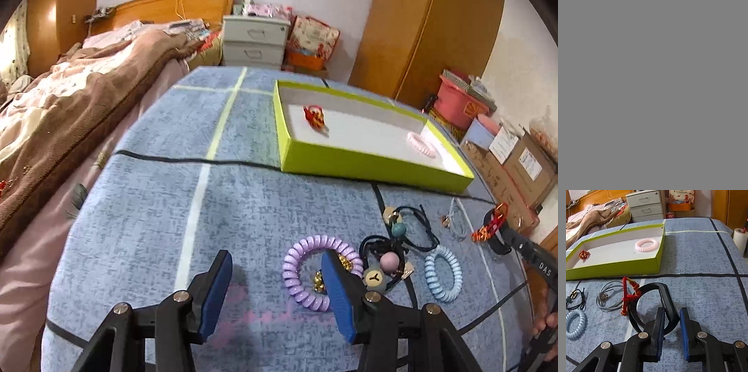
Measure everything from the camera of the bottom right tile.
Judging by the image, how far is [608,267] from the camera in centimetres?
20.4

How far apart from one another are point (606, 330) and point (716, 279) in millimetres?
177

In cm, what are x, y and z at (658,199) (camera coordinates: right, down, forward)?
(-1.2, -85.5, 110.5)

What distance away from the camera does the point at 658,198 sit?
3.596 ft

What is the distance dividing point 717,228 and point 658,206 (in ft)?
3.657

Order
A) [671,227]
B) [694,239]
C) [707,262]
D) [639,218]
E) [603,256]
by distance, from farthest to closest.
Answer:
[639,218] → [671,227] → [603,256] → [694,239] → [707,262]

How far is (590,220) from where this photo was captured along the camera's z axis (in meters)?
0.800

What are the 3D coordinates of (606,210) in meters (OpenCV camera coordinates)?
(-0.618, -0.812, 1.188)

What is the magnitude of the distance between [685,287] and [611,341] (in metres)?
0.126

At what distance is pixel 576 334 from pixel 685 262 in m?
0.216

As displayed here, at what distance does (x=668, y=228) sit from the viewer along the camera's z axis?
32.5 cm

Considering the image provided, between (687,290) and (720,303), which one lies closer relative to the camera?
(720,303)

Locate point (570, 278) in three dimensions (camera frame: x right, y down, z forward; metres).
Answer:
(-0.208, -0.007, 0.242)

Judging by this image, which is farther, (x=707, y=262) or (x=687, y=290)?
(x=707, y=262)

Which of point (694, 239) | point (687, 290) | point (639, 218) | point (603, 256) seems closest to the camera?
point (687, 290)

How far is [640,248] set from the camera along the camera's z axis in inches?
10.23

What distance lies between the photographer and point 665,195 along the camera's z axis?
4.089 ft

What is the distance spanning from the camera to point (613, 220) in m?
1.050

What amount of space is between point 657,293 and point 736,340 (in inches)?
4.85

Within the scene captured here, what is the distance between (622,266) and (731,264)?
0.188 m

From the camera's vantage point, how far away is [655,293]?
17.8 cm

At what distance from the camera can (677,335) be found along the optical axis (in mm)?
129

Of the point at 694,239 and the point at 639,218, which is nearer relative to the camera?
the point at 694,239
